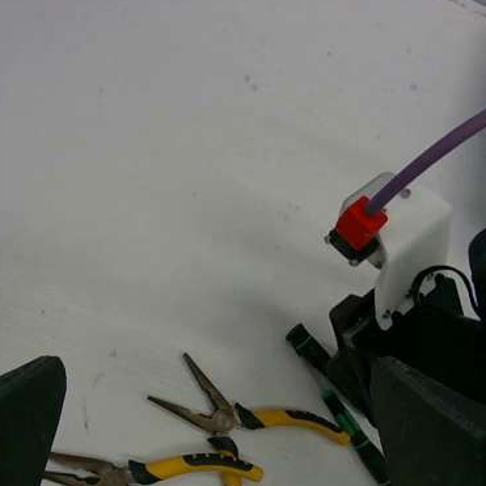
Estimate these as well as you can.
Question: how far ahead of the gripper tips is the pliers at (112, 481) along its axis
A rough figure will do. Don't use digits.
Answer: Fifty-two millimetres.

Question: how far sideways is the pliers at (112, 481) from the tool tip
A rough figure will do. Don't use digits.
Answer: Eighty-one millimetres to the left.

